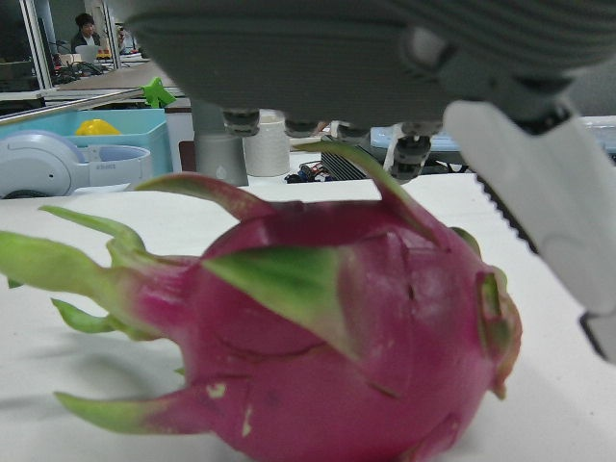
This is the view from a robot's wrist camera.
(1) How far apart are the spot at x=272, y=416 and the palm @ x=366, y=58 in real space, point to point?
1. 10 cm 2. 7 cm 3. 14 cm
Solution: 1.
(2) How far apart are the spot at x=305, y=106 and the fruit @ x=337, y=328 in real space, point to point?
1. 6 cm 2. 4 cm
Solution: 1.
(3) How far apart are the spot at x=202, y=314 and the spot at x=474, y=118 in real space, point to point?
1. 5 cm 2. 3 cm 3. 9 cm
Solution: 3.
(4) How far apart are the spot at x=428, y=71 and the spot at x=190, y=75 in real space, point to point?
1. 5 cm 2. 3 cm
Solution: 1.
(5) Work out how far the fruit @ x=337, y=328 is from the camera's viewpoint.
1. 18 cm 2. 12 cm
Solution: 2.
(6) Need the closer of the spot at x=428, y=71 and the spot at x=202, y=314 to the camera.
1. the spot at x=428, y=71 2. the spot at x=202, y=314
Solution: 1.
